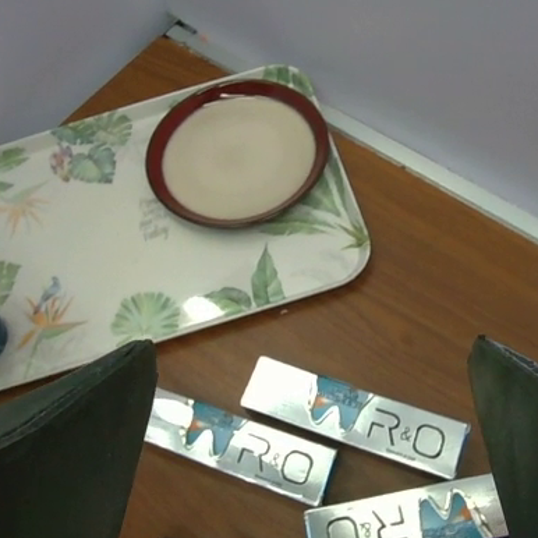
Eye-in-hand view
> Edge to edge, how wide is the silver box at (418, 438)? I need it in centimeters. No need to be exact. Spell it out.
Four centimetres
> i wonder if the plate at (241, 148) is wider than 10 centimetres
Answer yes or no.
Yes
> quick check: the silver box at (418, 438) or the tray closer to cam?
The silver box
